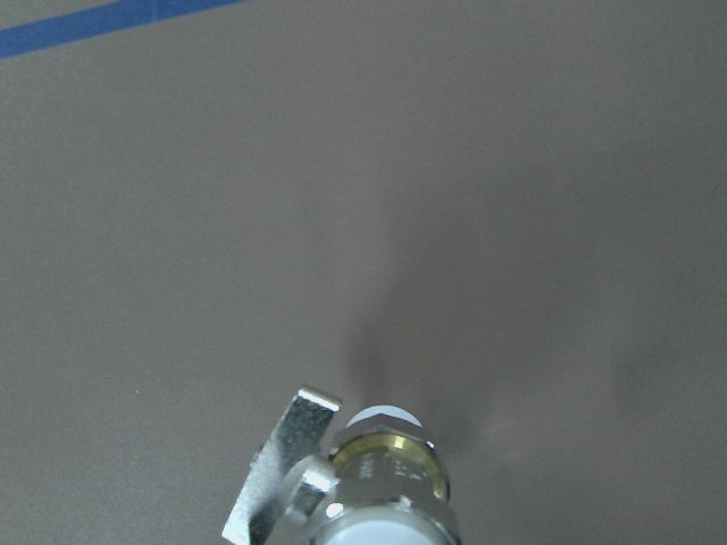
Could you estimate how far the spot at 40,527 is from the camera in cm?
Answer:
Depth: 20.9 centimetres.
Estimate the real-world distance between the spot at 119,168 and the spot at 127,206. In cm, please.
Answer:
About 1.4 centimetres, straight-line.
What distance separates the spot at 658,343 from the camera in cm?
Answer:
About 19.1 centimetres from the camera.
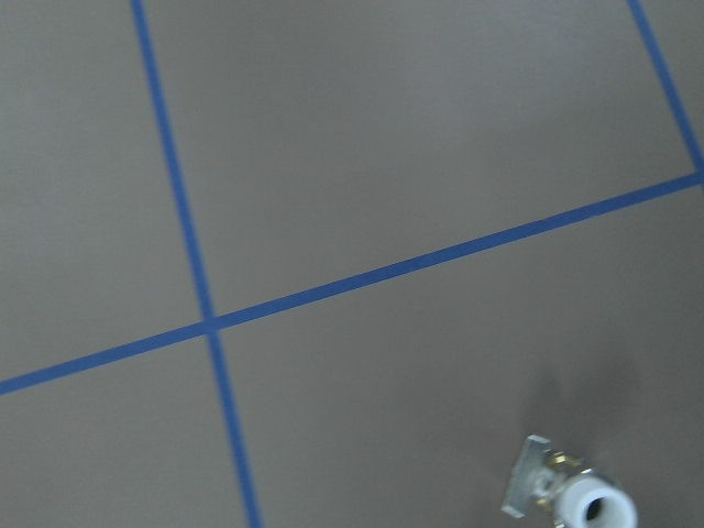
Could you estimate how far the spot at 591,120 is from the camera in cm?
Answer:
Depth: 40.2 centimetres.
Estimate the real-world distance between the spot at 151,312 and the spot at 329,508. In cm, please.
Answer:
About 19.3 centimetres, straight-line.
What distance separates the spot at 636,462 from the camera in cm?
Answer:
About 36.3 centimetres from the camera.
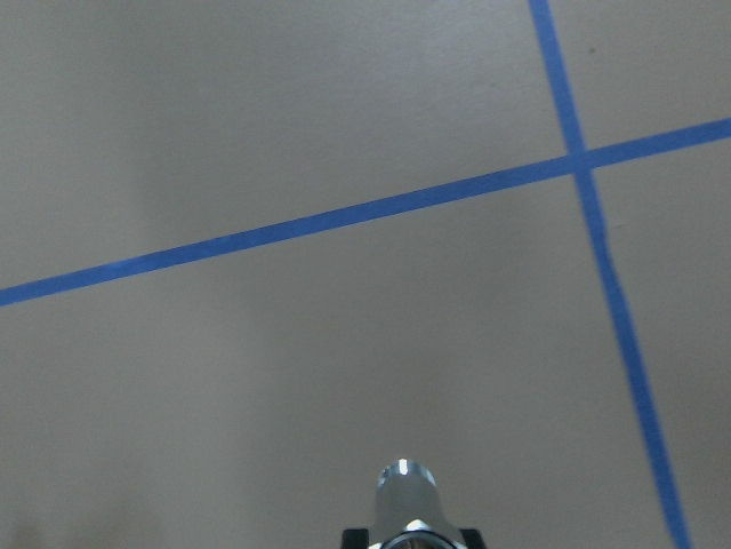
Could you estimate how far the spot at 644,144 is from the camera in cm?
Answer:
Depth: 27.4 centimetres.
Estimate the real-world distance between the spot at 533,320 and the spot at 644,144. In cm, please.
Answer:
About 10.8 centimetres, straight-line.
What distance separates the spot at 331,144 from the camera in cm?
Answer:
About 29.2 centimetres from the camera.
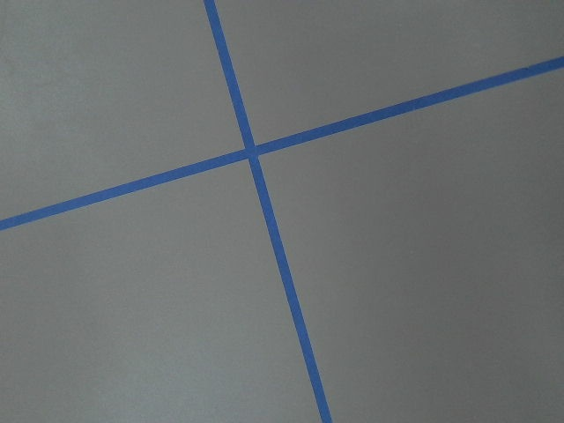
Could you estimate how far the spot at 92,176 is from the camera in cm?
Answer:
Depth: 41.1 centimetres.
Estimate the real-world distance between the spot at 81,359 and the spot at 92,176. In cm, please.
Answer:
About 19.0 centimetres, straight-line.
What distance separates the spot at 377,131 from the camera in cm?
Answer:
About 38.9 centimetres from the camera.
